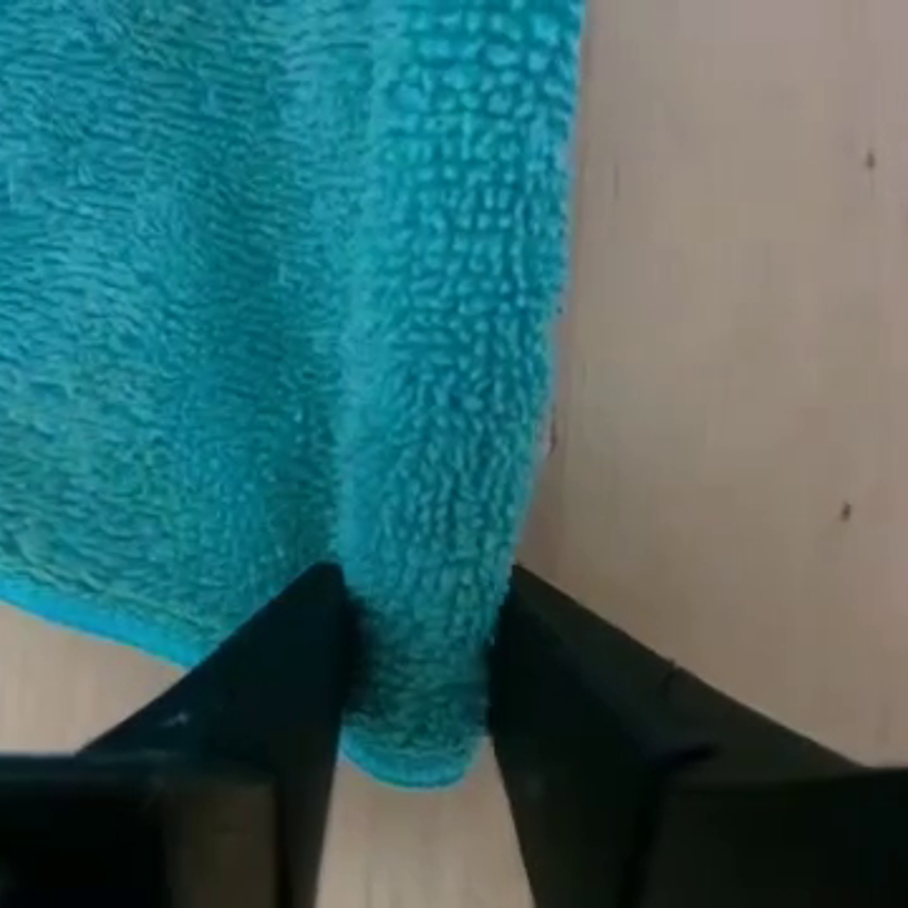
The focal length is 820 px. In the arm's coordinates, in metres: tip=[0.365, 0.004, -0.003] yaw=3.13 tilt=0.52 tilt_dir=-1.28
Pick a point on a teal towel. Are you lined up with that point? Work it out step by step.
Teal towel: at (84, 268)
Where the gripper would land: (415, 604)
Gap right in the image ≈ -0.047 m
Gap up in the image ≈ 0.048 m
Image right, in the arm's axes = (cos(yaw), sin(yaw)) = (cos(3.13), sin(3.13)) = (-1.000, 0.012)
Image up, in the arm's axes = (-sin(yaw), cos(yaw)) = (-0.012, -1.000)
Move = gap right * image right + gap up * image up = -0.047 * (-1.000, 0.012) + 0.048 * (-0.012, -1.000) = (0.046, -0.049) m
Target = tip + move = (0.365, 0.004) + (0.046, -0.049) = (0.411, -0.045) m
Length of the move = sqrt(0.046^2 + (-0.049)^2) = 0.067 m
Lined up (within 0.02 m)? 0.067 >= 0.02, so no
